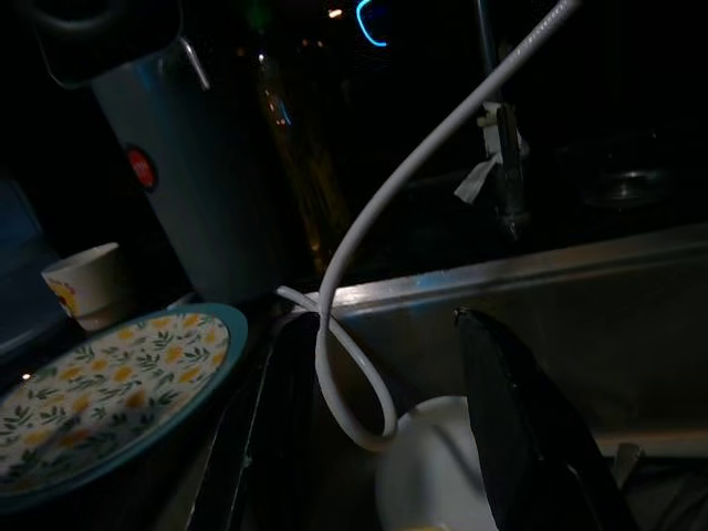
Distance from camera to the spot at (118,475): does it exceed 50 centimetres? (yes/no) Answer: no
